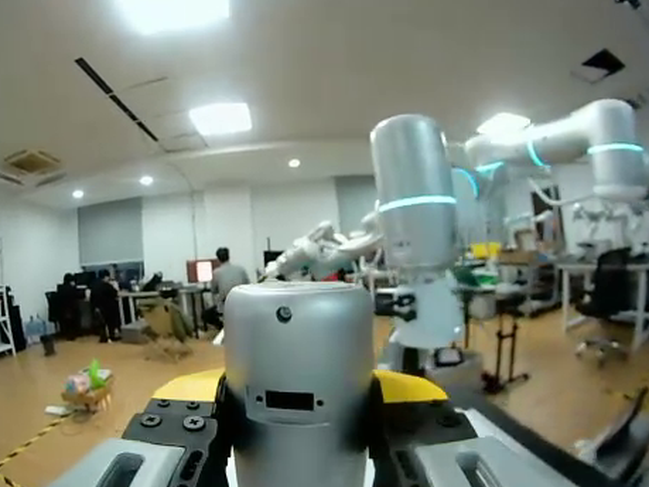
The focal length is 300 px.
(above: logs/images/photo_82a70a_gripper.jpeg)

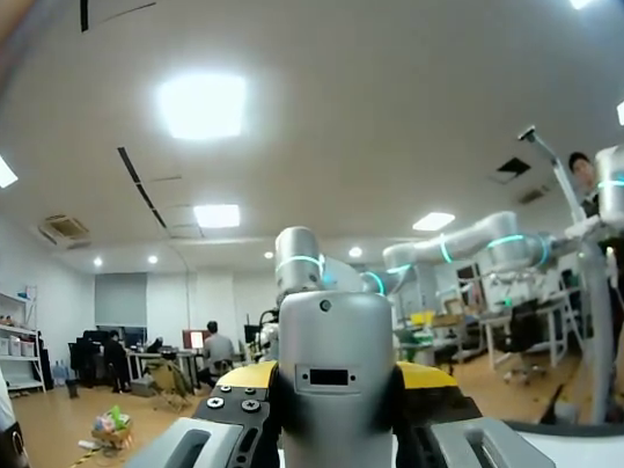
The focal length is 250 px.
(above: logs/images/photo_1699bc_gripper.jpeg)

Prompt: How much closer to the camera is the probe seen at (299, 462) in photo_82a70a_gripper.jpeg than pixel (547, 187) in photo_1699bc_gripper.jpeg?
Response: 2.65 m.

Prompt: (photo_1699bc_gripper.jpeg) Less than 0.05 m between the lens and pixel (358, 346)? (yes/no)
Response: No.

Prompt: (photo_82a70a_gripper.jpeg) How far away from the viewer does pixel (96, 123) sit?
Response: 2.21 m.

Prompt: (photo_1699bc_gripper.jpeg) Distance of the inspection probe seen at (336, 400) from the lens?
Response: 0.07 m.

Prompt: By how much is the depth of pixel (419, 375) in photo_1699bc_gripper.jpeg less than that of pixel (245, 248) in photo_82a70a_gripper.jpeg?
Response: 4.65 m.

